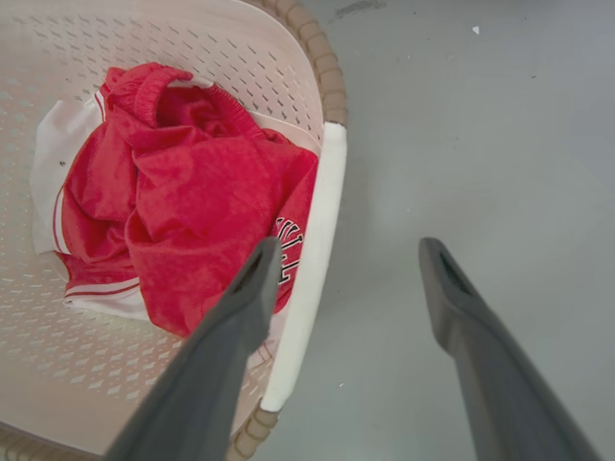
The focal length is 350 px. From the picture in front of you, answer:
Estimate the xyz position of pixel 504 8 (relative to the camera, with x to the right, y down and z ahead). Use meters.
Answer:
(0.162, -0.185, 0.267)

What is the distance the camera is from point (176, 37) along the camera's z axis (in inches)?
9.17

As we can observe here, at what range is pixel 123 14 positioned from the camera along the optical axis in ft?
0.743

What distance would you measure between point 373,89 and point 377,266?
0.150 m

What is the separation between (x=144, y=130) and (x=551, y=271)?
0.326 meters

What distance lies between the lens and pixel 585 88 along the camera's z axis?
0.254 metres

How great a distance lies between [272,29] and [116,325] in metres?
0.252

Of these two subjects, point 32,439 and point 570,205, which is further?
point 570,205

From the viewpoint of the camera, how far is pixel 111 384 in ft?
0.755

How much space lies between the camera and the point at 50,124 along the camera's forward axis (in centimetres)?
32.1

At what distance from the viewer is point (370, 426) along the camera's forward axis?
284 millimetres

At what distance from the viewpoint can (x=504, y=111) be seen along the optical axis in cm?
26.7

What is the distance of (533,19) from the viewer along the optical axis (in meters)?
0.262

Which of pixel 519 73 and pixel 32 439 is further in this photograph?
pixel 519 73

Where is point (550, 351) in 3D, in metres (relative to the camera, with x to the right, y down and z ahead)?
(0.189, 0.095, 0.251)

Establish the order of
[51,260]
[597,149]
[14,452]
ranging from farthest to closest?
[51,260] → [597,149] → [14,452]

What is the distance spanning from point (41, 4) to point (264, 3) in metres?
0.173

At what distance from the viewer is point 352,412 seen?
28.7 cm

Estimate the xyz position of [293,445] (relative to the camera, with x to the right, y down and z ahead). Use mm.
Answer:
(-12, 184, 297)

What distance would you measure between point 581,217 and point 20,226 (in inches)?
18.70

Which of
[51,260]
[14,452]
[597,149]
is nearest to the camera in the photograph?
[14,452]

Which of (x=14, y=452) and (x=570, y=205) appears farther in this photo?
(x=570, y=205)

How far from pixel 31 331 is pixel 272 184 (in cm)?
20.4
